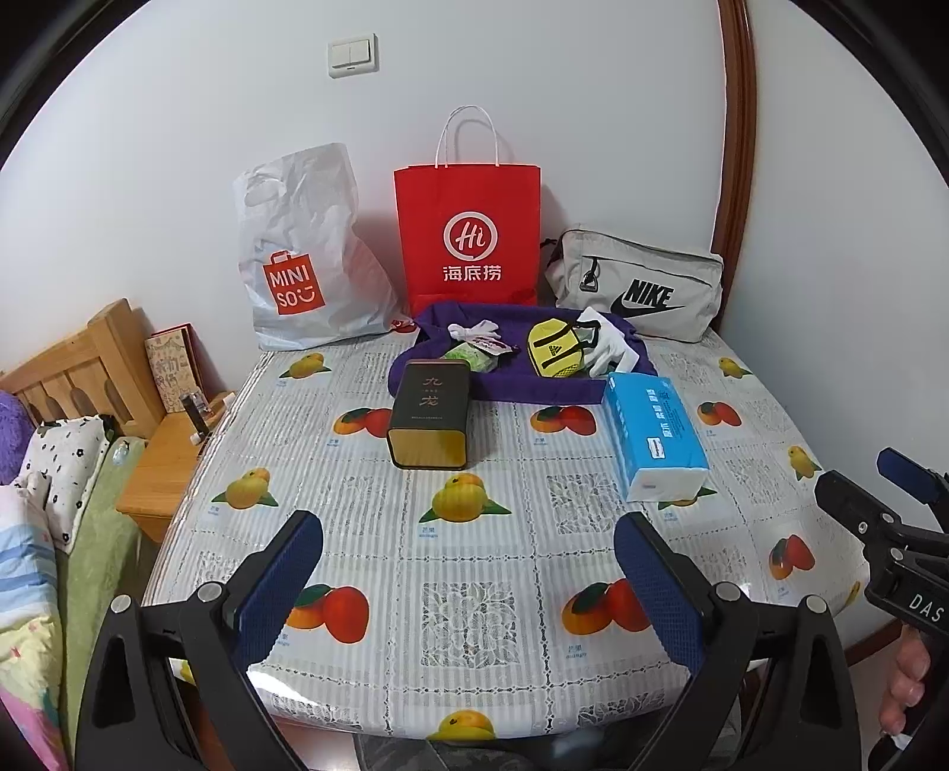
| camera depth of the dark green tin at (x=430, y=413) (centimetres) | 37 |
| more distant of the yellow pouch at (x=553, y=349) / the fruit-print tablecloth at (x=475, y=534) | yellow pouch |
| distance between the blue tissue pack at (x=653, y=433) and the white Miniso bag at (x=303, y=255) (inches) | 20 |
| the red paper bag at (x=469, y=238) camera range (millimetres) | 538 |
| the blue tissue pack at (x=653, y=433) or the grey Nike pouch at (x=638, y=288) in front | blue tissue pack |
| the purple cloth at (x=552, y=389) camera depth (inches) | 18 |
